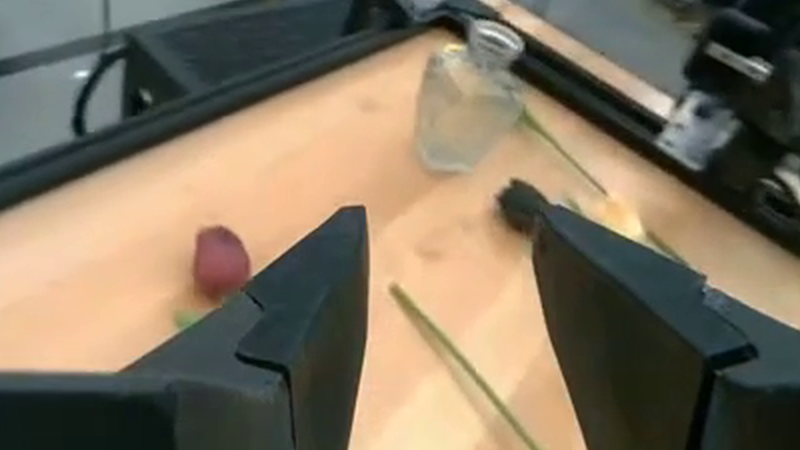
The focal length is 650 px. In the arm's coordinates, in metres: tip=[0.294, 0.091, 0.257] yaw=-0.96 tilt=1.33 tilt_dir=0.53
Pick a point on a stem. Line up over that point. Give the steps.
Stem: at (407, 303)
Where the gripper would land: below the image
Error right in the image ≈ 0.090 m
Error up in the image ≈ 0.220 m
Image right, in the arm's axes = (cos(yaw), sin(yaw)) = (cos(-0.96), sin(-0.96)) = (0.574, -0.819)
Image up, in the arm's axes = (-sin(yaw), cos(yaw)) = (0.819, 0.574)
Move = error right × image right + error up × image up = 0.090 × (0.574, -0.819) + 0.220 × (0.819, 0.574) = (0.232, 0.053) m
Goal = tip + move = (0.294, 0.091) + (0.232, 0.053) = (0.526, 0.144) m
Distance to move = √(0.232² + 0.053²) = 0.238 m
Lined up already (within 0.02 m)? 0.238 ≥ 0.02, so no
